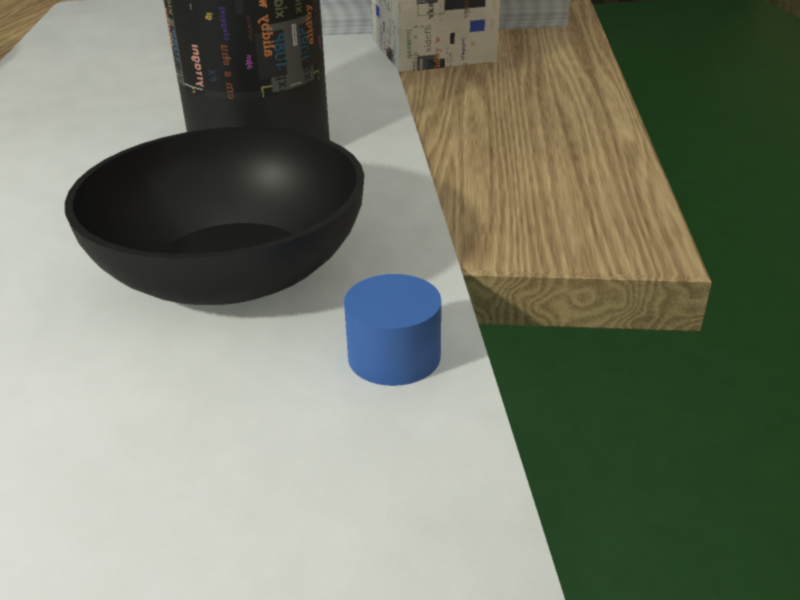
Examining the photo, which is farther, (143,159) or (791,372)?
(791,372)

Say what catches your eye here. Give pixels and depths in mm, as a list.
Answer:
- bowl (217,212): 366 mm

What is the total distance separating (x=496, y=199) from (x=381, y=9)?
0.775 feet

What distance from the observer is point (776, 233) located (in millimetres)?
2008

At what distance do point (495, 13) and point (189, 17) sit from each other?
0.768 feet

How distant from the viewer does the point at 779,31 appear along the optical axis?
11.165 ft

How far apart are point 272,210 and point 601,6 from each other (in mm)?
3792

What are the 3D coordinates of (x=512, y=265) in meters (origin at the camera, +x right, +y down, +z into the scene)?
(0.047, -0.014, 0.342)

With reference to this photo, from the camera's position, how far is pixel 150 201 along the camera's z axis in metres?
0.355

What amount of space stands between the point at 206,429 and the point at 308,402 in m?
0.034

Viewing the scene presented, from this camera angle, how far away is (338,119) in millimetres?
477

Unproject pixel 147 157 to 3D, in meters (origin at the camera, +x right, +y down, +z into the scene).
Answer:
(-0.110, -0.062, 0.354)

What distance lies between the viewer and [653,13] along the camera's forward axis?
3666mm

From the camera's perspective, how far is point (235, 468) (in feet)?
0.806

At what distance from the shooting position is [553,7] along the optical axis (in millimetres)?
616

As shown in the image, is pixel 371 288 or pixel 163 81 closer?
pixel 371 288

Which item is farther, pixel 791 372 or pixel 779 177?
pixel 779 177

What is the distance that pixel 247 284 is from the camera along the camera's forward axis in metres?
0.286
